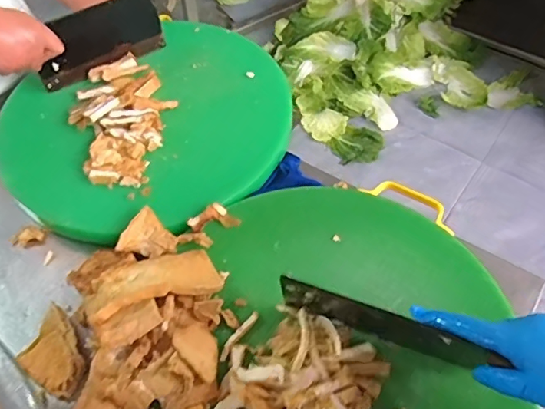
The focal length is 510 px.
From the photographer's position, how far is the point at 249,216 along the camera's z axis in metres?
0.619

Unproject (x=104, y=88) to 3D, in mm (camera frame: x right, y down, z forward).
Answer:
(-241, -166, 727)

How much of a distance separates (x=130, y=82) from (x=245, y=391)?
0.469 metres

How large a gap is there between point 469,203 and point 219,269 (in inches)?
50.20

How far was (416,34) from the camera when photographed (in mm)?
2026

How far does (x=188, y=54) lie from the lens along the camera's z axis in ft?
2.592

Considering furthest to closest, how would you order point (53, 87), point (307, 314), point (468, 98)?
1. point (468, 98)
2. point (53, 87)
3. point (307, 314)

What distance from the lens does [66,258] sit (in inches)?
24.80

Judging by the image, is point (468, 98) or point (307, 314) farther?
point (468, 98)

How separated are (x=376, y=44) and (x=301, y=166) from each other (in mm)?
1401

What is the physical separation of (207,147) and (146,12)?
0.798ft

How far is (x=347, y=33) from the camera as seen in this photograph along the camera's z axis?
1.934 m

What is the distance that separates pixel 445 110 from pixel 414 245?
1.472 meters

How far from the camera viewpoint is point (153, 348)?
501mm

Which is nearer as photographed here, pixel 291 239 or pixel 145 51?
pixel 291 239

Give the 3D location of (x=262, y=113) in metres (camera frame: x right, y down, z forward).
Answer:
(-0.014, -0.130, 0.719)

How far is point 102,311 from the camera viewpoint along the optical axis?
49.7cm

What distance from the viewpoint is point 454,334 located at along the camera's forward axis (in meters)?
0.416

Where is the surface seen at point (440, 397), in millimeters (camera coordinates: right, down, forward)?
(161, 184, 491)

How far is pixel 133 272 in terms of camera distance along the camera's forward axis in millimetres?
549

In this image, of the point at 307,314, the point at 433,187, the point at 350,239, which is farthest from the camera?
the point at 433,187

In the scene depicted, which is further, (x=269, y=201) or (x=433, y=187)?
(x=433, y=187)

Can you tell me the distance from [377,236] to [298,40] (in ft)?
5.194
